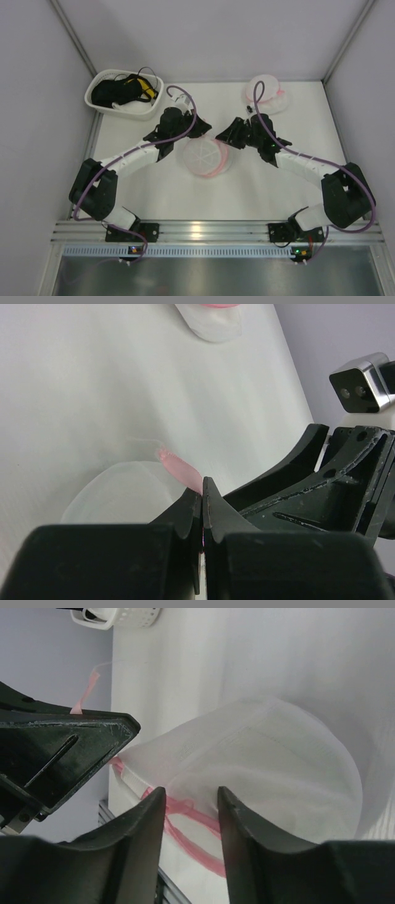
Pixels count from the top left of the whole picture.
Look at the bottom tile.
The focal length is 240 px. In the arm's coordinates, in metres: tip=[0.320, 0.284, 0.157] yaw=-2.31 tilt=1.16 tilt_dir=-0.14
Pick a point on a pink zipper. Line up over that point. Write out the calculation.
Pink zipper: pixel (179, 808)
Spot straight below the gripper: (191, 790)
Error right in the picture ≈ 0.004 m
Error up in the picture ≈ -0.009 m
Picture right, in the arm's axes = (cos(yaw), sin(yaw)) = (cos(-2.31), sin(-2.31)) = (-0.674, -0.739)
Picture up, in the arm's axes = (-sin(yaw), cos(yaw)) = (0.739, -0.674)
Move = error right * picture right + error up * picture up = 0.004 * (-0.674, -0.739) + (-0.009) * (0.739, -0.674) = (-0.009, 0.003) m
New position = tip + move = (0.320, 0.284) + (-0.009, 0.003) = (0.311, 0.287) m
Distance to move = sqrt((-0.009)^2 + 0.003^2) = 0.009 m
Lined up before moving (within 0.02 m)? 0.009 < 0.02, so yes
